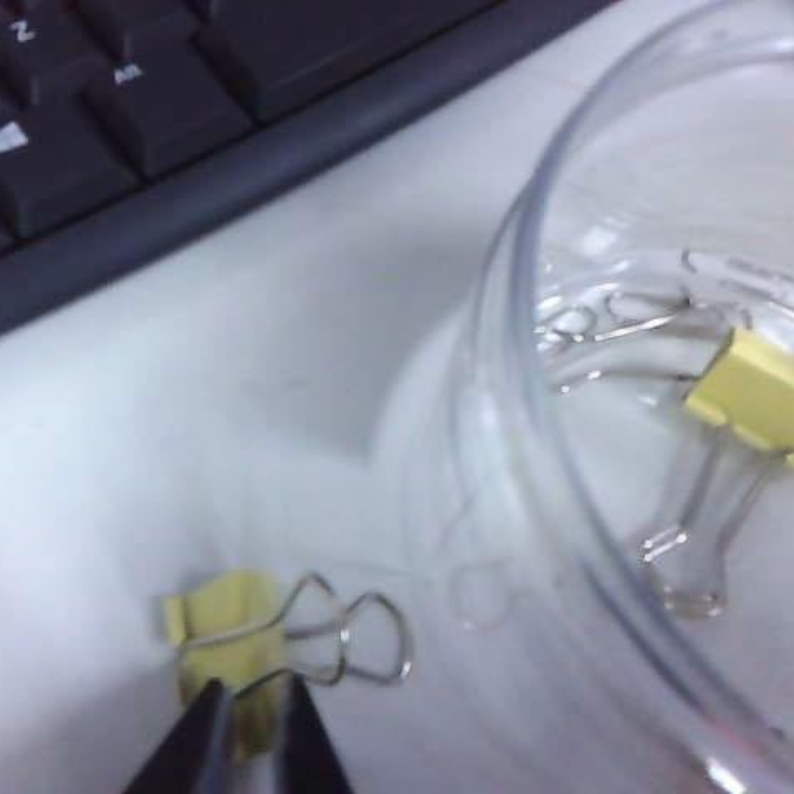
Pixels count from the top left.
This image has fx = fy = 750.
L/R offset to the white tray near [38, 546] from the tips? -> left 0.039 metres
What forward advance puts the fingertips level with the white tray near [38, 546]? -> 0.030 metres
